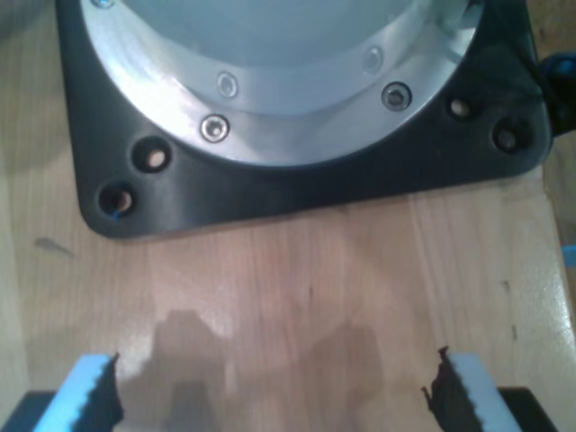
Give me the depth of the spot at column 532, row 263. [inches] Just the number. 6.6
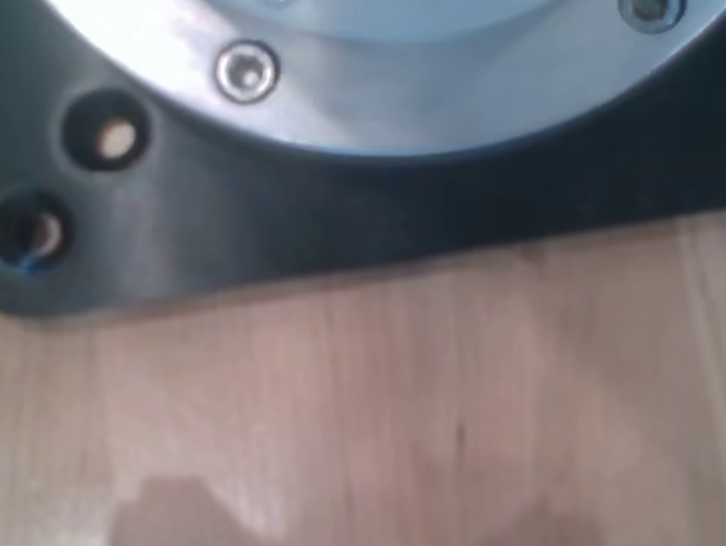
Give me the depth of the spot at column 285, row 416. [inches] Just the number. 6.8
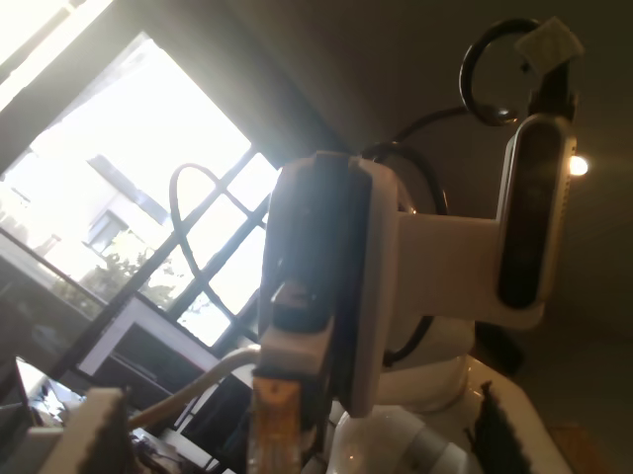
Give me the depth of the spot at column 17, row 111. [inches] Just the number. 95.9
